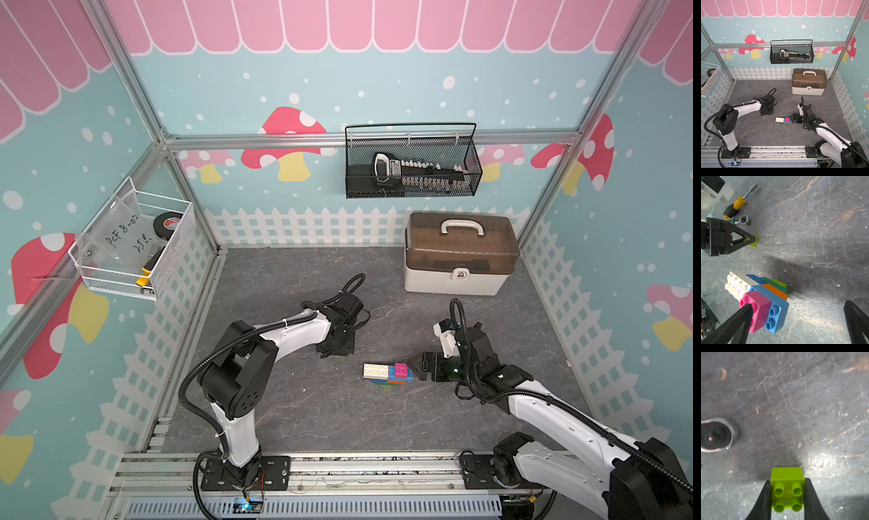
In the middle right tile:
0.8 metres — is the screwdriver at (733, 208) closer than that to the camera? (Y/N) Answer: Y
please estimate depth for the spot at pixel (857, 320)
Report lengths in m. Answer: approx. 0.07 metres
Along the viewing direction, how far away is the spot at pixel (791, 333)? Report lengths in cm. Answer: approx. 19 centimetres
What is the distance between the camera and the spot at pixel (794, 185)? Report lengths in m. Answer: approx. 0.23 metres
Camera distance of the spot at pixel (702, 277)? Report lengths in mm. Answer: approx. 516 millimetres
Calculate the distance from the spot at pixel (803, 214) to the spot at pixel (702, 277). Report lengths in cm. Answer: approx. 57 centimetres
